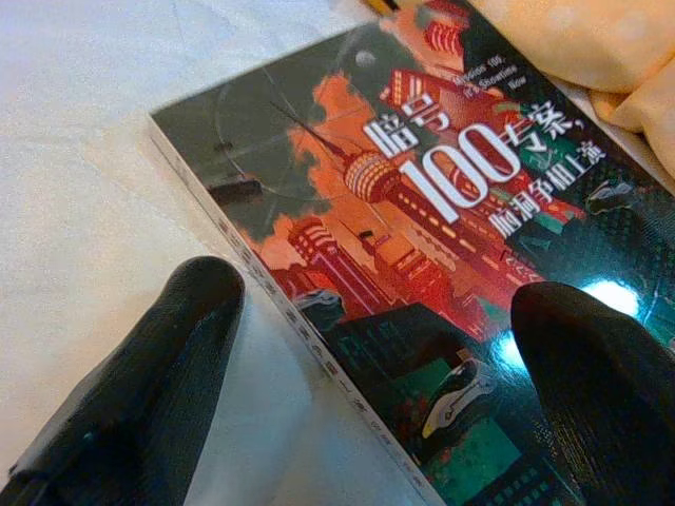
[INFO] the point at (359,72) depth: 0.15 metres
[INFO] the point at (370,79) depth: 0.15 metres
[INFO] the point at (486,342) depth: 0.12 metres
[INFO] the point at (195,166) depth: 0.12 metres
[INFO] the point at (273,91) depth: 0.14 metres
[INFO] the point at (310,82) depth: 0.15 metres
